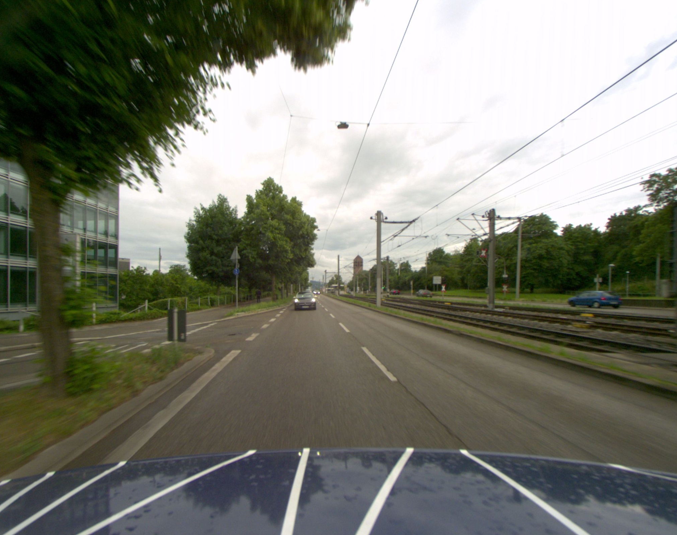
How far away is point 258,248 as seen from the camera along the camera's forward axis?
31657 mm

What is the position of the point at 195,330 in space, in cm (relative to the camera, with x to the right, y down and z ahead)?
(-657, 284, 1312)

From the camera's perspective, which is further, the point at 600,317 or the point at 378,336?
the point at 600,317

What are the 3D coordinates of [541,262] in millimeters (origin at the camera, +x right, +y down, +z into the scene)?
(35353, -576, 58804)

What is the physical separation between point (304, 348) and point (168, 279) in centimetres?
6750

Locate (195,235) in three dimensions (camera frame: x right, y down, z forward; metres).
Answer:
(-15.36, -3.40, 31.35)

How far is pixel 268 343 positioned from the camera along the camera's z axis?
916 centimetres

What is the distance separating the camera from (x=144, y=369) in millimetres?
5394

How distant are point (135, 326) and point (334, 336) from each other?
32.0 feet

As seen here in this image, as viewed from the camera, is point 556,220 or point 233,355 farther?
point 556,220

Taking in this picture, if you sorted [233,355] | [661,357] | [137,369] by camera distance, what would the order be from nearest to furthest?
[137,369], [233,355], [661,357]

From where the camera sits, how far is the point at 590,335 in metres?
11.7

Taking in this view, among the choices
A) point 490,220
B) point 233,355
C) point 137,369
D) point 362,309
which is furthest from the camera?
point 490,220

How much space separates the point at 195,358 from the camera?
20.9 feet

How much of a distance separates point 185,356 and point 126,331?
25.6ft

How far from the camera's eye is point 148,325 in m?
13.8

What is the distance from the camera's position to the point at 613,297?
86.7ft

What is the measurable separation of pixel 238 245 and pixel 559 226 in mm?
60849

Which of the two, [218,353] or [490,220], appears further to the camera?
[490,220]

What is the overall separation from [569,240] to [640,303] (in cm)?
4316

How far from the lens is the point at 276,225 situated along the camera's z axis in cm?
2968

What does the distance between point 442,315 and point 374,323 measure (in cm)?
835

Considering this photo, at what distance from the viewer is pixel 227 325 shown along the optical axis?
14293 millimetres
